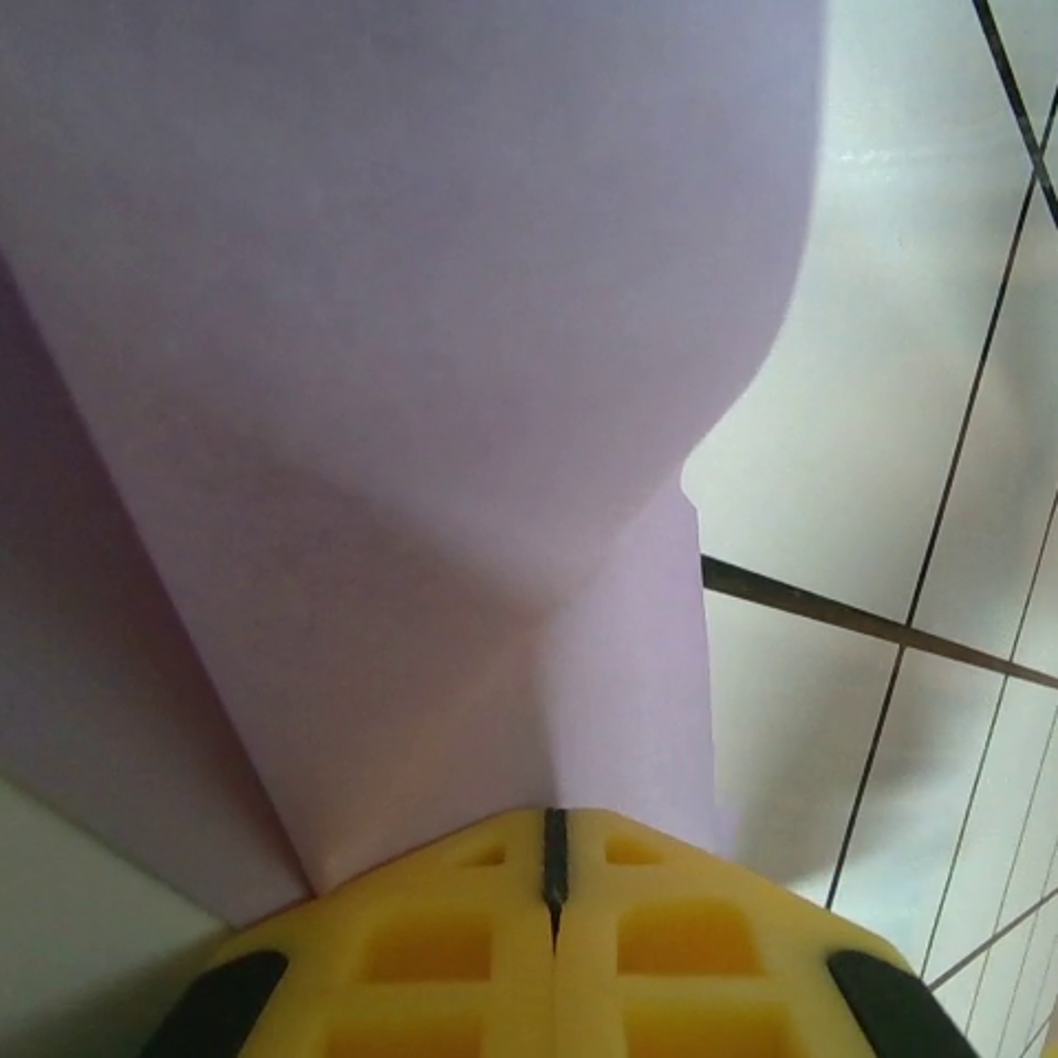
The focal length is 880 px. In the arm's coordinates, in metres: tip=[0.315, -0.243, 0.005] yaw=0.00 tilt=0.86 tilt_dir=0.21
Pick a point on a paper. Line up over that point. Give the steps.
Paper: at (395, 397)
Where the gripper would land: (537, 841)
Error right in the image ≈ -0.016 m
Error up in the image ≈ 0.050 m
Image right, in the arm's axes = (cos(yaw), sin(yaw)) = (cos(0.00), sin(0.00)) = (1.000, 0.000)
Image up, in the arm's axes = (-sin(yaw), cos(yaw)) = (0.000, 1.000)
Move = error right * image right + error up * image up = -0.016 * (1.000, 0.000) + 0.050 * (0.000, 1.000) = (-0.016, 0.050) m
New position = tip + move = (0.315, -0.243) + (-0.016, 0.050) = (0.299, -0.193) m
Distance to move = sqrt((-0.016)^2 + 0.050^2) = 0.052 m
Lined up already (within 0.02 m)? 0.052 >= 0.02, so no
